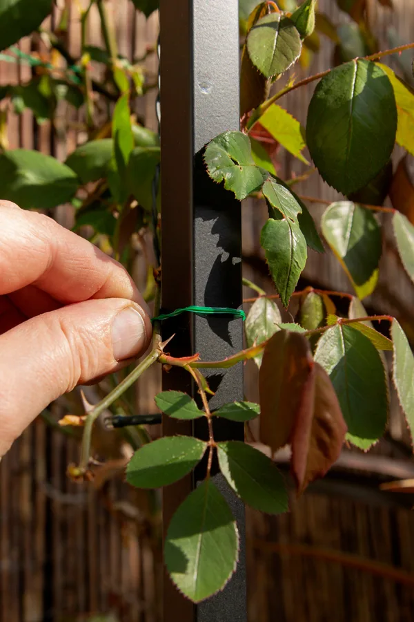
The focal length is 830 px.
Width across the green leaf at pixel (352, 125), please.
(A) 1.1 inches
(B) 1.9 inches
Answer: (A) 1.1 inches
How long is the green leaf at pixel (352, 125) from one end to the other?
(A) 1.7 inches
(B) 1.1 inches
(C) 0.7 inches
(D) 0.4 inches
Answer: (A) 1.7 inches
Please compute the straight-line distance between the green leaf at pixel (352, 125) and the reddish-brown leaf at pixel (316, 429).
(A) 16.8 inches
(B) 2.0 inches
(C) 4.1 inches
(D) 8.3 inches
Answer: (C) 4.1 inches
Please compare the green leaf at pixel (352, 125) and the reddish-brown leaf at pixel (316, 429) and say which is nearer to the camera.
(A) the green leaf
(B) the reddish-brown leaf
Answer: (B) the reddish-brown leaf
how long the reddish-brown leaf at pixel (316, 429) is?
(A) 0.6 inches
(B) 1.3 inches
Answer: (B) 1.3 inches
